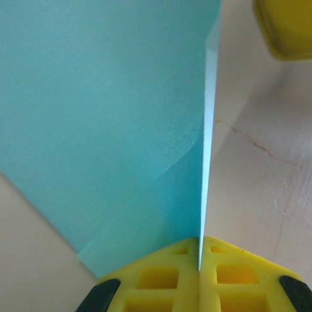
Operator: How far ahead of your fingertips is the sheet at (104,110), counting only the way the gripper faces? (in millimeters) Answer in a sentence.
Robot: Along the tool axis, the sheet at (104,110) sits beyond the tool tip by 23 mm.
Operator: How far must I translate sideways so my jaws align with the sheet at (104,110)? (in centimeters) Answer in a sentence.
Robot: To line the gripper up with the sheet at (104,110), it needs to move 3.5 cm to the left.
